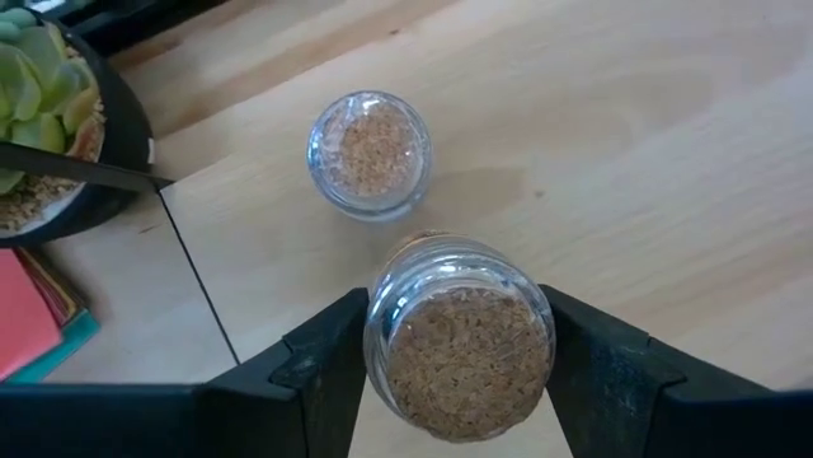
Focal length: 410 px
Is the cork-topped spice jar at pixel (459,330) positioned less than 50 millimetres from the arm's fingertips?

Yes.

